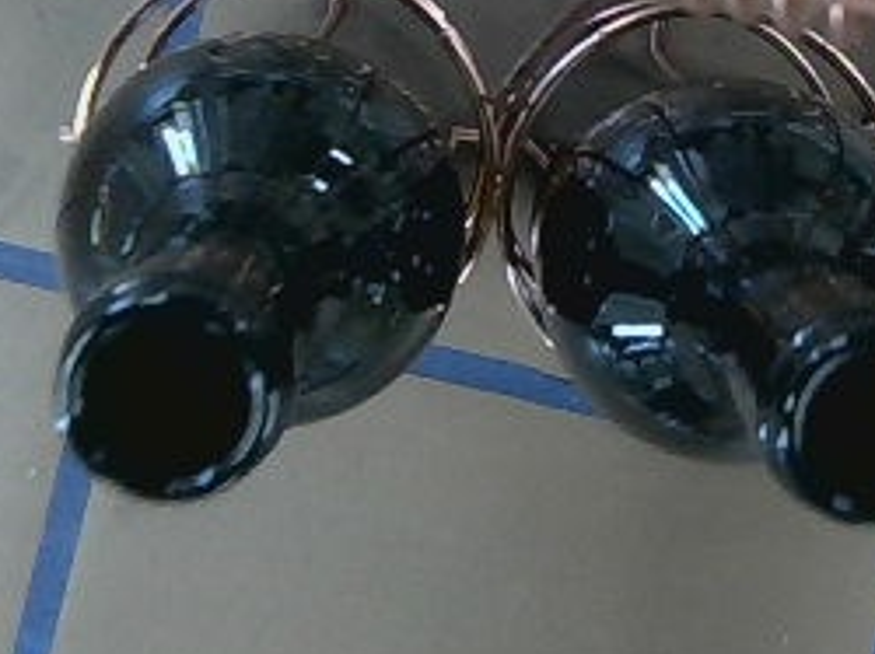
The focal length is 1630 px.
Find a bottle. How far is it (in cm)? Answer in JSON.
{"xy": [253, 320], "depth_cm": 19.8}
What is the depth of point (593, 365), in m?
0.296
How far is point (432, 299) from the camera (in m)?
0.300
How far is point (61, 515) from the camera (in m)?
0.453
